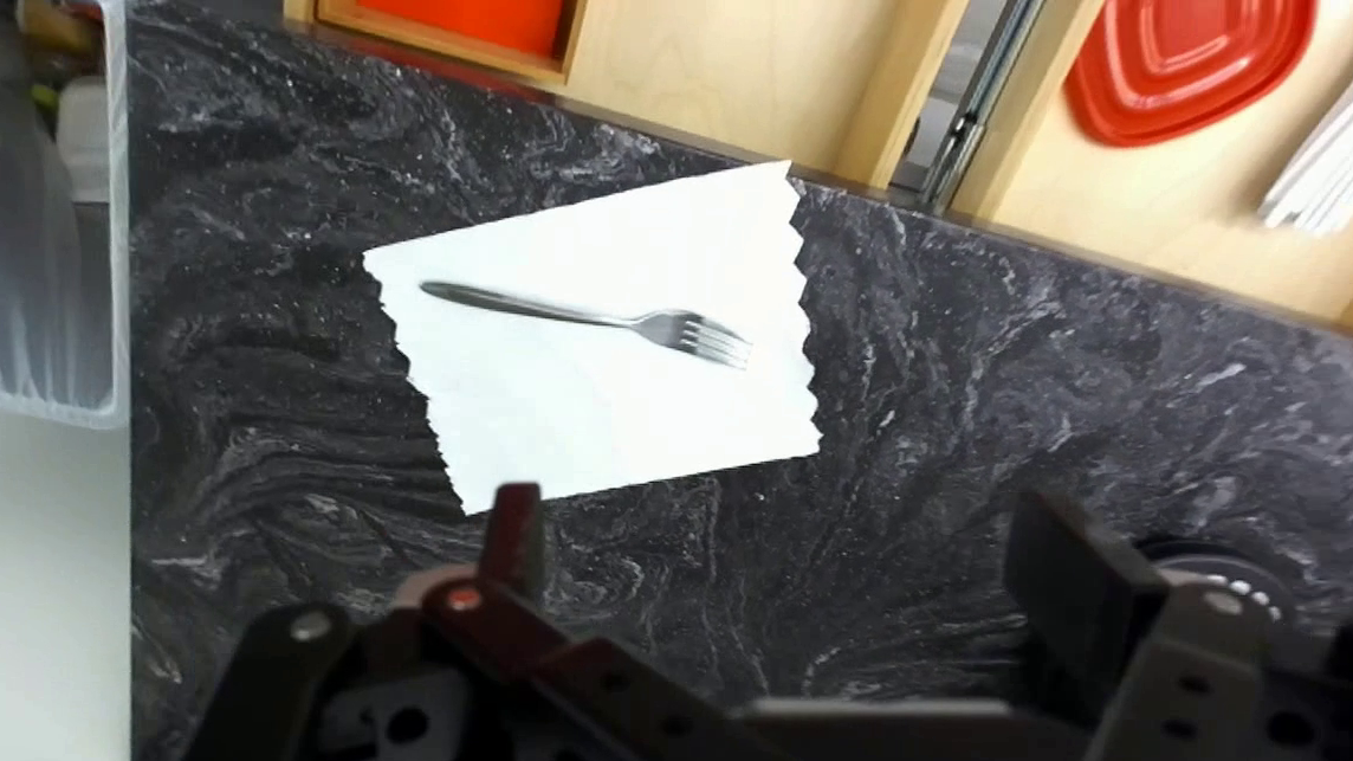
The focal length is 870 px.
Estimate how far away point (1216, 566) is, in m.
0.617
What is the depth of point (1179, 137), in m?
0.625
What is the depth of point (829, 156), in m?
0.630
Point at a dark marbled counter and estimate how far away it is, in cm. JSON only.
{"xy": [271, 475], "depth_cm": 57.9}
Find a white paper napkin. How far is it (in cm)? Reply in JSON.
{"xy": [588, 410], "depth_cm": 55.7}
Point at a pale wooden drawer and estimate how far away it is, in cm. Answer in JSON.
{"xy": [729, 70], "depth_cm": 59.7}
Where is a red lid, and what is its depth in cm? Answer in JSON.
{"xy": [1190, 52], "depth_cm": 58.9}
